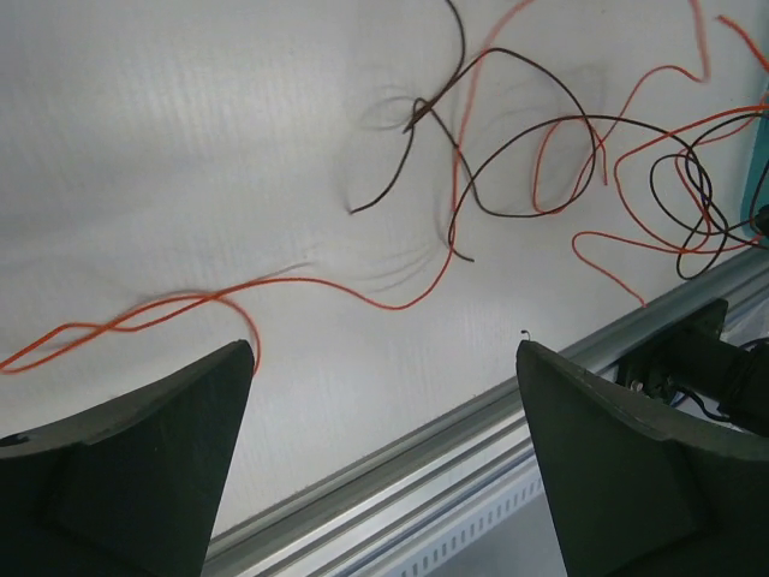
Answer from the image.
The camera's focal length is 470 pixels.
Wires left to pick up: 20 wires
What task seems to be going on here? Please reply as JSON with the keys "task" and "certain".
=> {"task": "possibly picking up or sorting loose wires", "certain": false}
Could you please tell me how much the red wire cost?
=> I'm sorry, but the price can't be told from a photo.
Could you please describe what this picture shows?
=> A gripper with two dark fingers is held above a pale surface strewn with loose, curling red and black wires, with a metallic edge running along the lower right.
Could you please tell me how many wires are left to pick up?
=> 20 wires are left.
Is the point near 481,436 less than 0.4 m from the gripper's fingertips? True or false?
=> true
